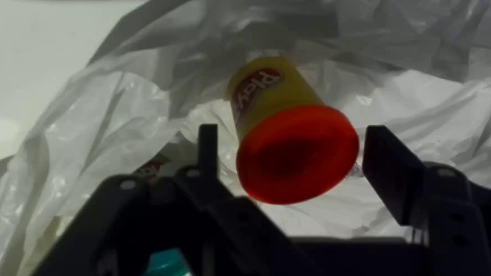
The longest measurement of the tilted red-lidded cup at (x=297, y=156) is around 66 millimeters.
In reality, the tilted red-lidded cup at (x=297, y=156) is 46 millimeters wide.
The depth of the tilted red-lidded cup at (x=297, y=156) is 172 millimeters.
